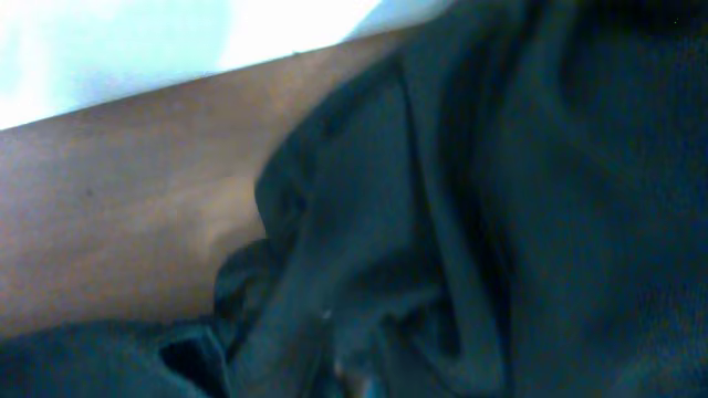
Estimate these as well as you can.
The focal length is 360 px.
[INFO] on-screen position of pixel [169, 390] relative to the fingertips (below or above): below
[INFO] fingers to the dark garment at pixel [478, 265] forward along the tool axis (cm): 4.1
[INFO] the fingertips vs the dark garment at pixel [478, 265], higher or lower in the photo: lower
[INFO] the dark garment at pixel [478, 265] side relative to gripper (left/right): right
